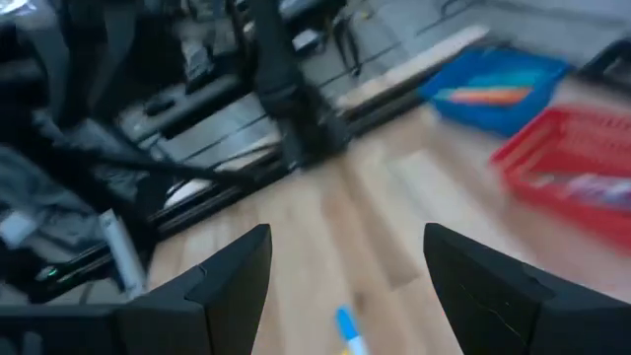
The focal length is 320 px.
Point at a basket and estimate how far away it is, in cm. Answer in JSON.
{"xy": [503, 119], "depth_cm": 40.2}
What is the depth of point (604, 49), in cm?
41.0
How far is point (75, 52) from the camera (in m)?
0.203
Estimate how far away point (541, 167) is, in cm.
36.6
